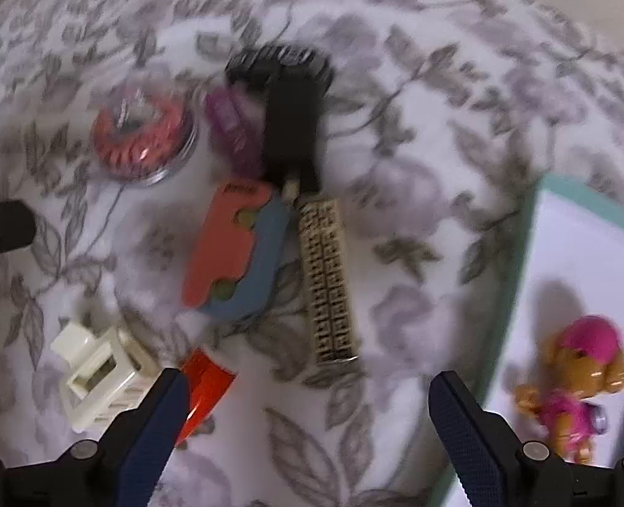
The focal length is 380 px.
How far is the packet at pixel 205,392 from me, looking through this camera, in cm? Roughly is fine. Don't use digits.
Answer:
sixteen centimetres
What is the direct line distance between pixel 527,285 and the tray at pixel 502,330, in cm? Roughly is fine. Don't use digits.
Answer:
four centimetres
From this vantage point, how far off is the tray at pixel 502,330, in cm? Roughly is fine. Don't use digits.
Answer:
fifteen centimetres
In this photo, does the pink cap at pixel 594,339 lie less than 20 centimetres from the point the shot was taken from? True or false?
Answer:
true
From the camera's point of view, is the gold bar at pixel 331,281 or pixel 179,186 farther away?
Answer:
pixel 179,186
What's the camera's distance to pixel 119,235, in cm? Roughly is fine. Don't use digits.
Answer:
twenty-one centimetres
How far into the scene is pixel 102,312, counting from the camera, in cm? Roughly is fine. Don't use digits.
Answer:
nineteen centimetres
Guess how far the clip at pixel 100,373 is from the lens. Answer in cm. Roughly is fine. Don't use digits.
Answer:
sixteen centimetres
